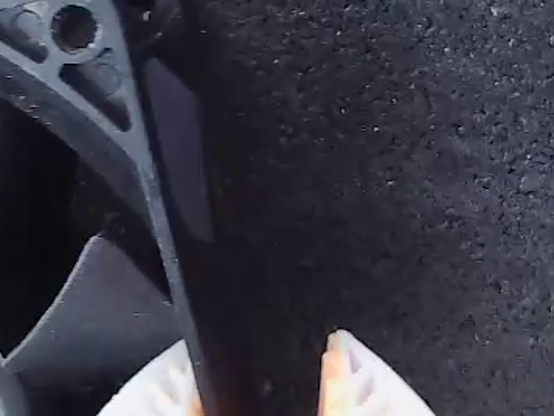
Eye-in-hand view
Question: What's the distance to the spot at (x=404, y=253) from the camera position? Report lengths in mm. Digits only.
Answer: 118

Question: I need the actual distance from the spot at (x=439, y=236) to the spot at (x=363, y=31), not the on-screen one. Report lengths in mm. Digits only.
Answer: 30

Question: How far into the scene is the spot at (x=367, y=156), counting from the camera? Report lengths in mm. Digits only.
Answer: 114

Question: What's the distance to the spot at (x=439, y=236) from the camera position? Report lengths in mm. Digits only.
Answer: 117

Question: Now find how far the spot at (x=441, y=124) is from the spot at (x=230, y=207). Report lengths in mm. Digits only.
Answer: 31

